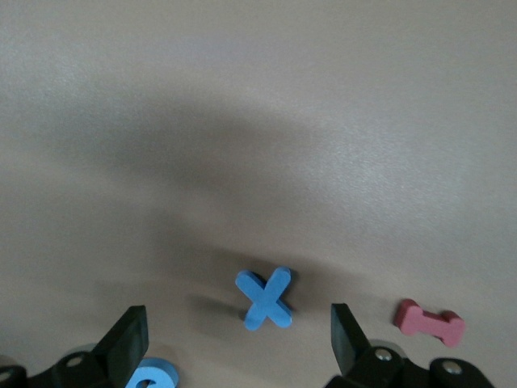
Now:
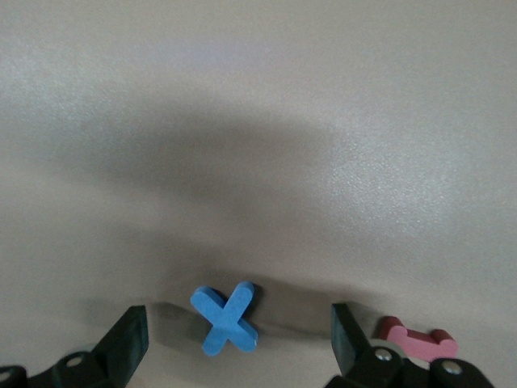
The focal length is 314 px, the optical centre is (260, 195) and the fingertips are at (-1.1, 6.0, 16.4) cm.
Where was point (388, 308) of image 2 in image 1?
[406, 291]
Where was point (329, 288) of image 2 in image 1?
[355, 272]
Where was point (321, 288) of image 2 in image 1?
[348, 273]
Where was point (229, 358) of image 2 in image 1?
[267, 332]
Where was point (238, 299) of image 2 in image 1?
[277, 281]
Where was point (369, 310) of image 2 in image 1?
[389, 293]
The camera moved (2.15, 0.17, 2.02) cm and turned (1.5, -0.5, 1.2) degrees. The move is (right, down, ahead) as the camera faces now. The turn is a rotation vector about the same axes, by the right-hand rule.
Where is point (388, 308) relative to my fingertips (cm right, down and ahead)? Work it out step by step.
Same point in image 1: (406, 291)
Lens distortion: small
Without the rotation = (406, 291) rotated by (-1.5, 0.5, -1.2) degrees = (413, 297)
Disparity in x = 413 - 388 = 25 px
Pixels from centre = 413 - 260 = 153 px
Depth = (focal length * move right - pixels from centre * move ahead) / disparity = (314 * 2.15 - 153 * 2.02) / 25 = (675.1 - 309.06) / 25 = 366.04 / 25 = 14.6 cm
Right of the camera = (x - centre x) * depth / focal length = (388 - 260) * 14.6 / 314 = 6.0 cm
Down from the camera = (y - centre y) * depth / focal length = (308 - 195) * 14.6 / 314 = 5.3 cm
Offset = (right, down, depth) - fingertips = (6.0, 5.3, 14.6) - (-1.1, 6.0, 16.4) = (7.1, -0.7, -1.8) cm
Is that point where the fingertips would close? no
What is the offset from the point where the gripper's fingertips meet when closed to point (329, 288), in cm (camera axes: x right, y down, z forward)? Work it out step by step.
Same point in image 1: (355, 272)
Lens distortion: small
Without the rotation = (355, 272) rotated by (-1.5, 0.5, -1.2) degrees = (360, 279)
Disparity in x = 360 - 329 = 31 px
Pixels from centre = 360 - 260 = 100 px
Depth = (focal length * move right - pixels from centre * move ahead) / disparity = (314 * 2.15 - 100 * 2.02) / 31 = (675.1 - 202) / 31 = 473.1 / 31 = 15.3 cm
Right of the camera = (x - centre x) * depth / focal length = (329 - 260) * 15.3 / 314 = 3.4 cm
Down from the camera = (y - centre y) * depth / focal length = (288 - 195) * 15.3 / 314 = 4.5 cm
Offset = (right, down, depth) - fingertips = (3.4, 4.5, 15.3) - (-1.1, 6.0, 16.4) = (4.5, -1.5, -1.1) cm
Is that point where the fingertips would close? maybe
